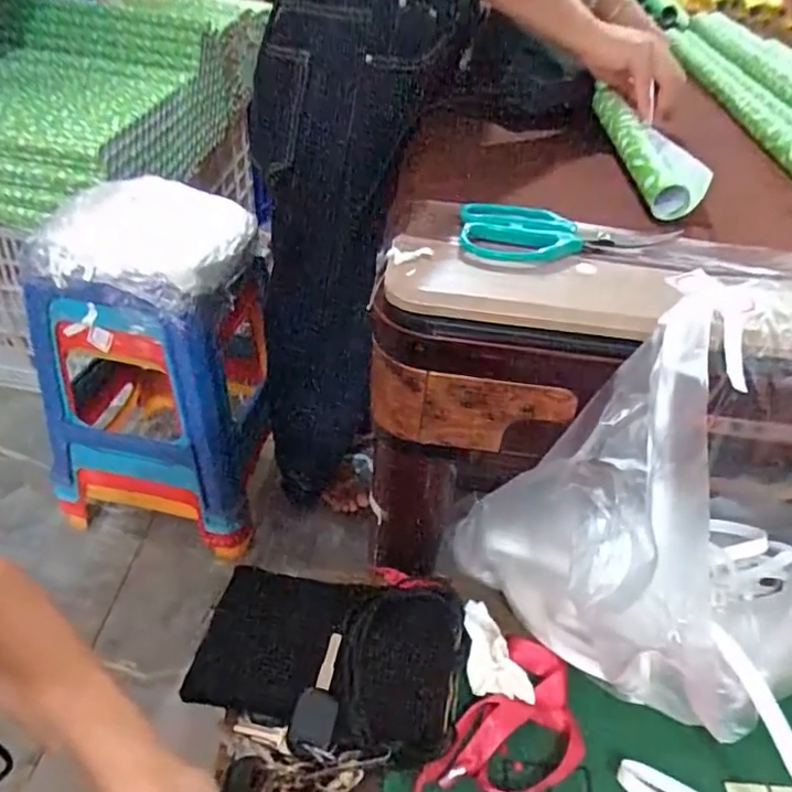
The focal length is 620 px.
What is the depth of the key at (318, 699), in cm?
42.8
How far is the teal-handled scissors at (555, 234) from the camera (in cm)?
43.8
